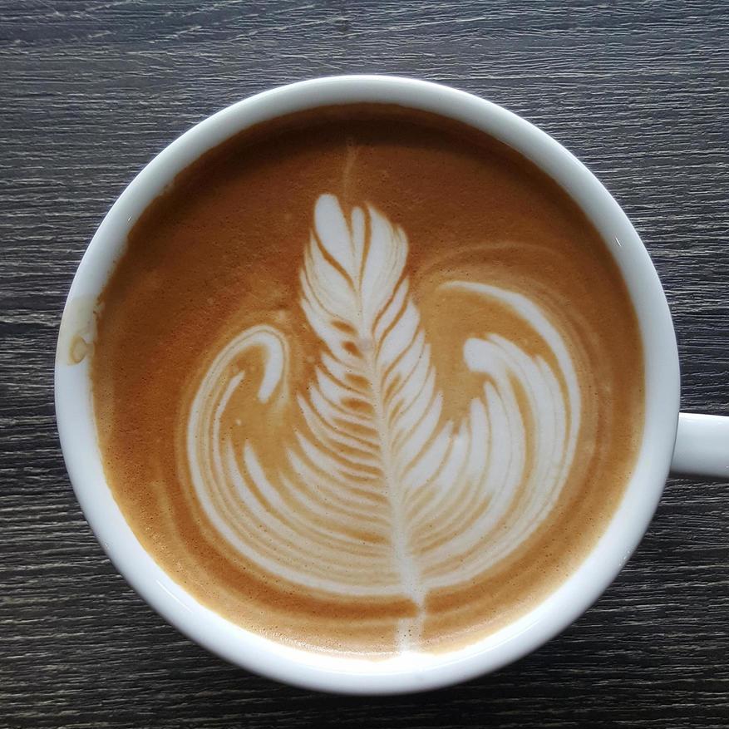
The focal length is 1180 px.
> What would you say the width of the coffee is?
9.3 centimeters
